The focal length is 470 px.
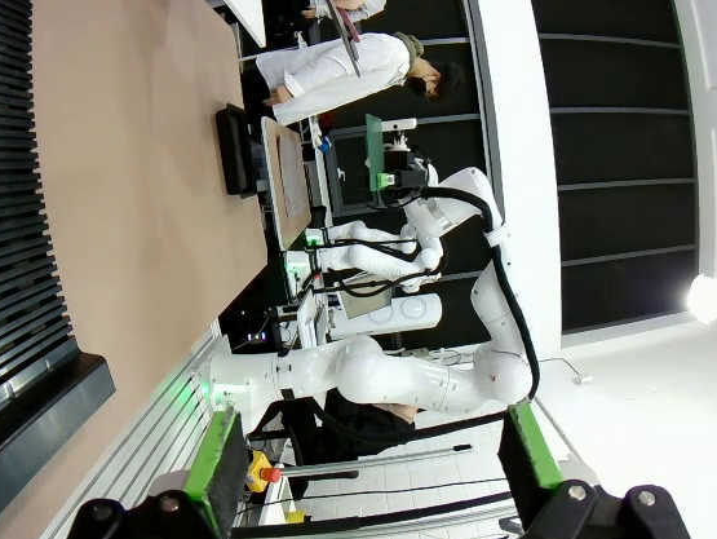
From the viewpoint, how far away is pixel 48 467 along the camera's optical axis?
267 mm

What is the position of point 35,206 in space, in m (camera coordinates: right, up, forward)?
(-0.233, 0.047, 0.279)

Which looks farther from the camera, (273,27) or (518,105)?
(518,105)

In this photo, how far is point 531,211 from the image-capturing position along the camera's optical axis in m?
4.689

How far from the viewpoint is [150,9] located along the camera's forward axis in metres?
0.540

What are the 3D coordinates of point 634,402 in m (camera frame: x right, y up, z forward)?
(2.581, -1.231, 3.721)

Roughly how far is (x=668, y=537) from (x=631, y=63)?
5.887m

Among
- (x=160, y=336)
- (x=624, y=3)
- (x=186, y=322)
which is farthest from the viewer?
(x=624, y=3)

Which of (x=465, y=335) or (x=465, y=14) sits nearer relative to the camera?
(x=465, y=14)

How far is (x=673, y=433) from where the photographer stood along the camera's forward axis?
310.4 cm

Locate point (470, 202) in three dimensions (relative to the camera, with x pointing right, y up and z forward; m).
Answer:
(0.228, 0.138, 0.931)

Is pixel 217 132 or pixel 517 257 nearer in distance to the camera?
pixel 217 132

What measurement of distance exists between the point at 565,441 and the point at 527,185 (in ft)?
8.542

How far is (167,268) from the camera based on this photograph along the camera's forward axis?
1.845 feet

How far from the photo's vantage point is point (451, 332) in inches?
211.08

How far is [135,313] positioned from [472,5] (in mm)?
4992

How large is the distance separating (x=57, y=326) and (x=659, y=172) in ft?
19.719

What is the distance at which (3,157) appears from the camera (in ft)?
0.793

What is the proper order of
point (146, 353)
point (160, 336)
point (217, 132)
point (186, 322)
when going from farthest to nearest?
point (217, 132)
point (186, 322)
point (160, 336)
point (146, 353)

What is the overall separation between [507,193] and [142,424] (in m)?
4.520

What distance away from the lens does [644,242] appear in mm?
4965

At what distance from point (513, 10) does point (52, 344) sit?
16.882ft

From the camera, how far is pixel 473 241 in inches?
200.93
